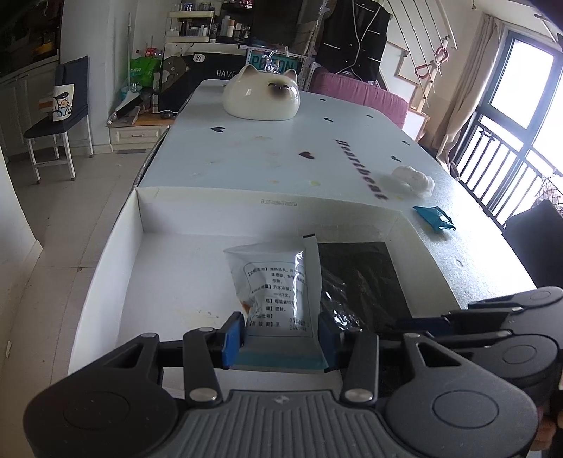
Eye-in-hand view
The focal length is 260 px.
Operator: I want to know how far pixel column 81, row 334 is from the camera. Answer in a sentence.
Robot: In this image, the depth of pixel column 81, row 334 is roughly 0.109 m.
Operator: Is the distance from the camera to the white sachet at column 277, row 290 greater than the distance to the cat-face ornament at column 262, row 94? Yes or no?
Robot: no
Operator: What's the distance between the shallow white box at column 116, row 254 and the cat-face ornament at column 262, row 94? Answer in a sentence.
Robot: As the crow flies, the shallow white box at column 116, row 254 to the cat-face ornament at column 262, row 94 is 0.448 m.
